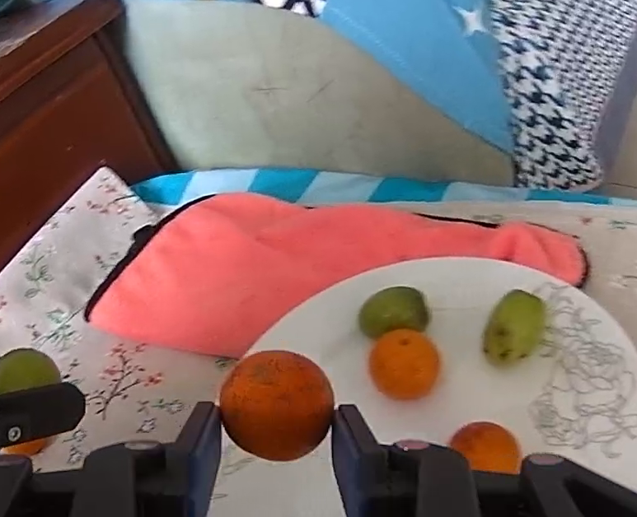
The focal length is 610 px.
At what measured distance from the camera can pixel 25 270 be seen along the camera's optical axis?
0.43 m

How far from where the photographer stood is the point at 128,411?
335mm

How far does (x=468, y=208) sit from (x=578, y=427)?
181mm

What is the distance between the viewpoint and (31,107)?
44.0 cm

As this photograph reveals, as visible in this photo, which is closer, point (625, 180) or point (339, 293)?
point (339, 293)

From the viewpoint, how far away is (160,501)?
0.287 ft

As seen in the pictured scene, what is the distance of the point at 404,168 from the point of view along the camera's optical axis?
44.7 centimetres

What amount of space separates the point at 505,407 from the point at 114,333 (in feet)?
0.86

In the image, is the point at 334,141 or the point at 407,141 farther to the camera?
the point at 334,141

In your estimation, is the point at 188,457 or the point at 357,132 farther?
the point at 357,132

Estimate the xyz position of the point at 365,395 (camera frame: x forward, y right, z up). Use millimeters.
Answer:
(293, 23, -66)

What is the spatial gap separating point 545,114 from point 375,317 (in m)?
0.27

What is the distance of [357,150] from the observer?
0.46 meters

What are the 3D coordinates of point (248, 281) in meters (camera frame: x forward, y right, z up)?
(0.356, -0.041, -0.013)

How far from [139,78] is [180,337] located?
29.1 cm

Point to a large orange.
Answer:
(278, 416)

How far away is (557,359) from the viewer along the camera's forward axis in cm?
27.2

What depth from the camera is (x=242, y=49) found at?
44.3 cm
